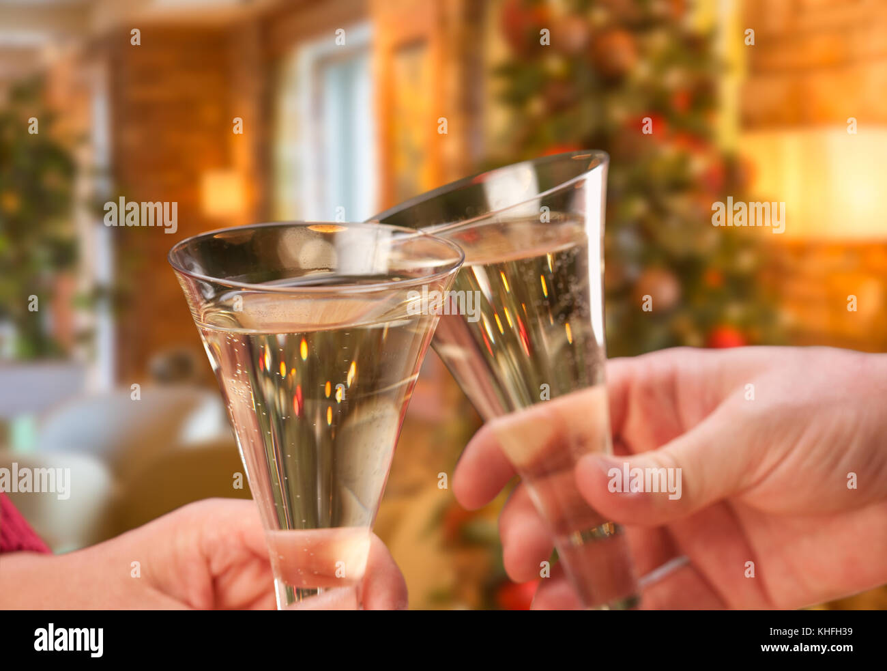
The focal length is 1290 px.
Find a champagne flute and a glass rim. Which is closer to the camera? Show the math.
Champagne flute: pixel (537, 339), depth: about 35.4 cm
Glass rim: pixel (327, 286), depth: about 31.3 cm
Comparison: 31.3 < 35.4
Closer: glass rim
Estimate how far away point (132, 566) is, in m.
0.435
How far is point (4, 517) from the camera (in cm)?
50.0
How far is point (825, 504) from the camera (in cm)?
51.0
